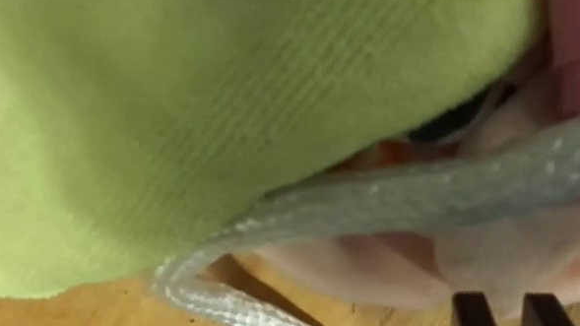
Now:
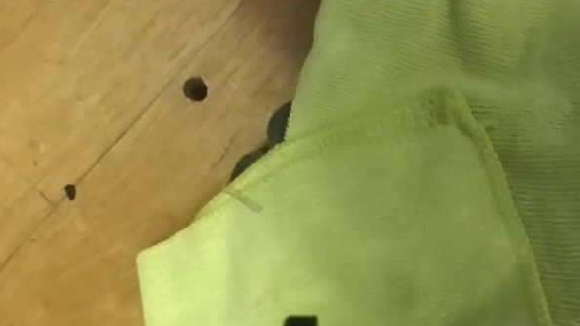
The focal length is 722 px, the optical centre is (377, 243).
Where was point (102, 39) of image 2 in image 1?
out of view
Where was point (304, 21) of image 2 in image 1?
out of view
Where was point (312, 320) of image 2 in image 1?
on the gripper
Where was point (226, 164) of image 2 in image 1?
out of view
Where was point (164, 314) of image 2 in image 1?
out of view
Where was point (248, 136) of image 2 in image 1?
out of view
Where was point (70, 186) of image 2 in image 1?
out of view
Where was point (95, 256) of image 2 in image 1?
out of view
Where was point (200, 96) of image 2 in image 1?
out of view
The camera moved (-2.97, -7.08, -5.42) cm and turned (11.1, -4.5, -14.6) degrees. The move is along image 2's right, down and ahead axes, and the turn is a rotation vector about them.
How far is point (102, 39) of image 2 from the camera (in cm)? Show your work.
Match in image 1: out of view, so can't triangulate
Depth ≈ 28.5 cm
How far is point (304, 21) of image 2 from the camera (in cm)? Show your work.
Match in image 1: out of view, so can't triangulate
Depth ≈ 27.4 cm
